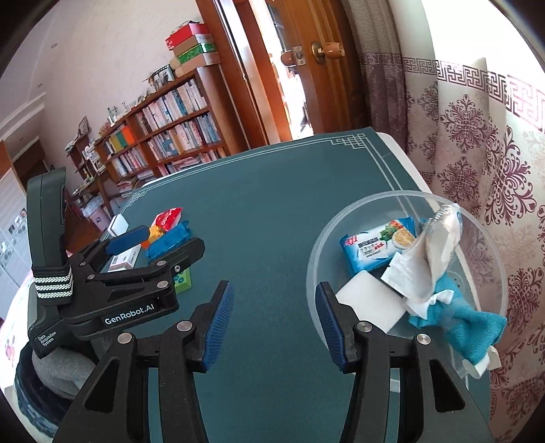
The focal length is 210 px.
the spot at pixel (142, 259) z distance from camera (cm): 34.4
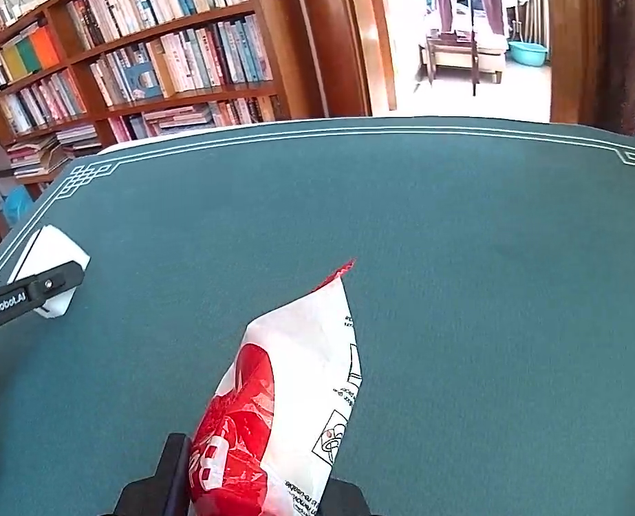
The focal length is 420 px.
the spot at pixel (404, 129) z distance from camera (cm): 40.2
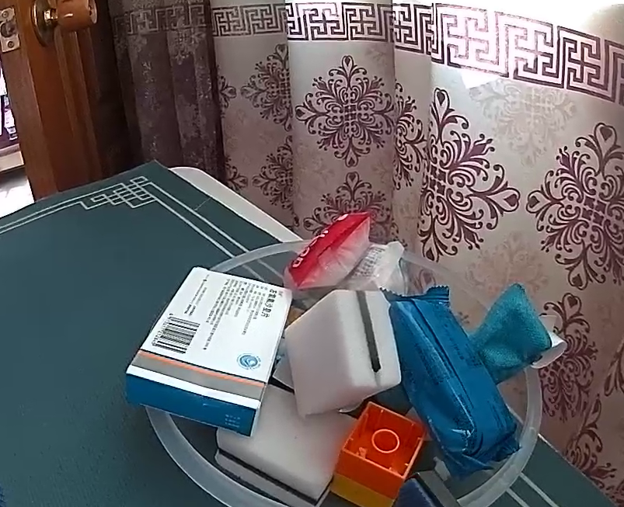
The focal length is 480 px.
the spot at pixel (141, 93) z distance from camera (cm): 82.3
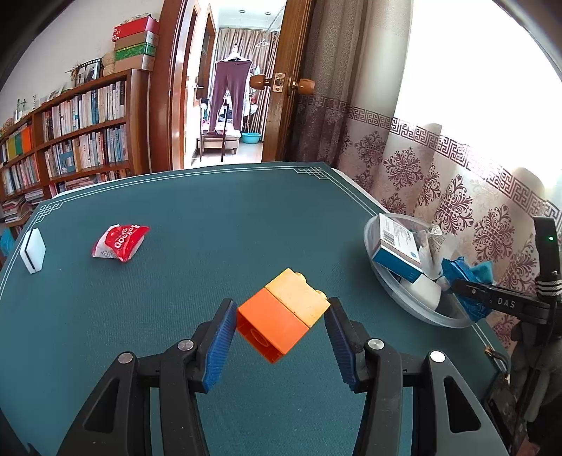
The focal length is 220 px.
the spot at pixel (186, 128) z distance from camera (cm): 202.9
